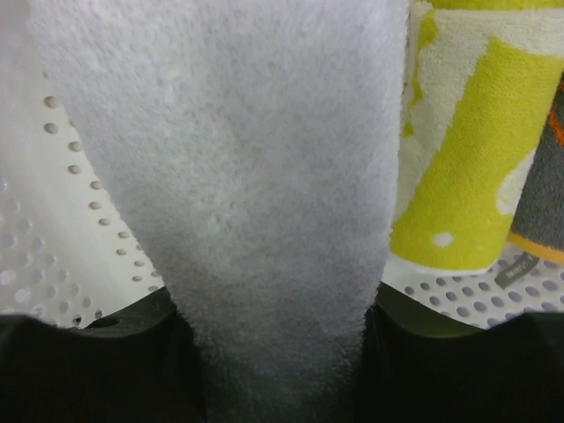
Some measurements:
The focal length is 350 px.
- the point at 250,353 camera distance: 7.7 cm
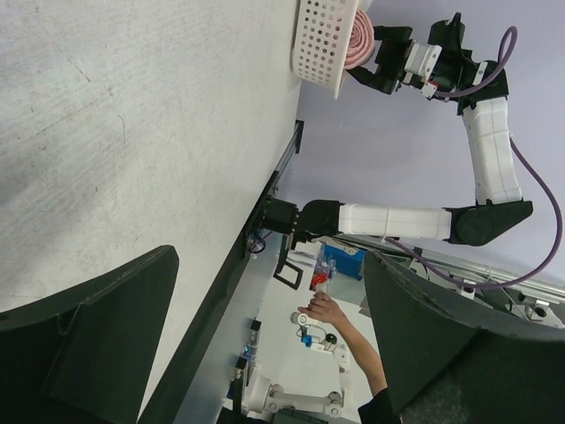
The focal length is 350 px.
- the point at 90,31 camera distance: 15.8 cm
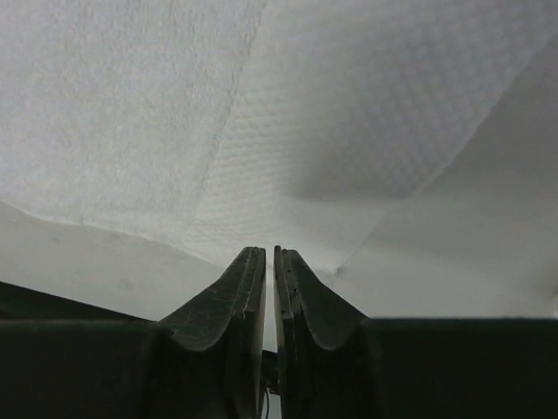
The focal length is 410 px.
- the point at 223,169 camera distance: 16.0 cm
